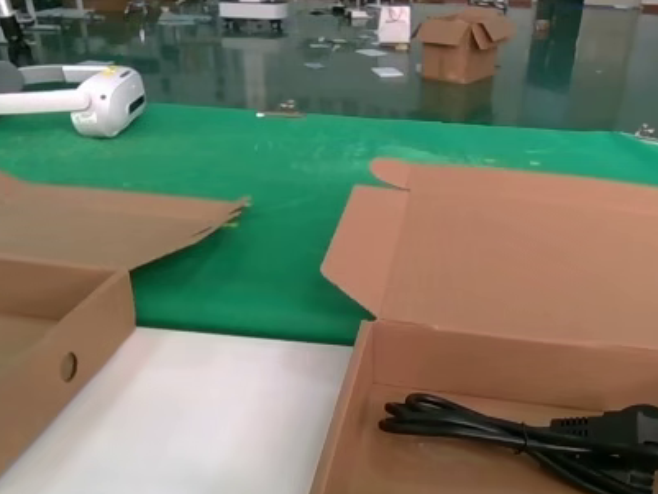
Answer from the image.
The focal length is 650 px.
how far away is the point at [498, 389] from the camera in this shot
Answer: 16.1 in.
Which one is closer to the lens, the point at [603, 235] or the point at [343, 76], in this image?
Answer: The point at [603, 235].
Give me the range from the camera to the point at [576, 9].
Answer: 233.7 in.
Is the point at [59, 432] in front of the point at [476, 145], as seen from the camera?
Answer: Yes.
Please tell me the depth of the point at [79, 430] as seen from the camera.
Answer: 16.0 in.
